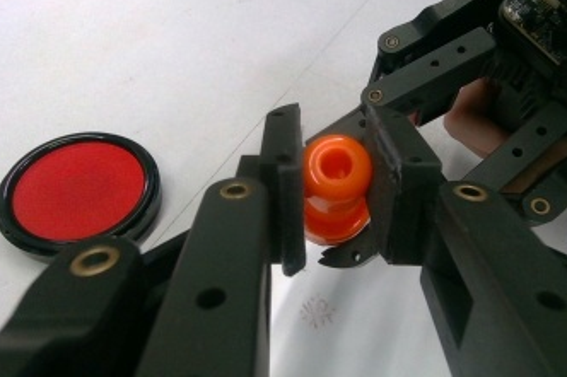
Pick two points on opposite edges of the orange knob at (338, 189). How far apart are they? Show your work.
Actual size ≈ 3.0 cm
Opposite edges: (338, 135), (338, 243)
Apparent size = 243 - 135 = 108 px
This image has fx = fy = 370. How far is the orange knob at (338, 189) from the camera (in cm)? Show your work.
Depth = focal length * actual size / apparent size = 370 * 3.0 / 108 = 10.3 cm
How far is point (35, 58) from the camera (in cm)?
23.2
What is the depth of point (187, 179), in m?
0.199
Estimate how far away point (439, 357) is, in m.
0.166
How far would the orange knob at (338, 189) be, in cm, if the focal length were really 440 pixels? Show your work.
Depth = focal length * actual size / apparent size = 440 * 3.0 / 108 = 12.2 cm
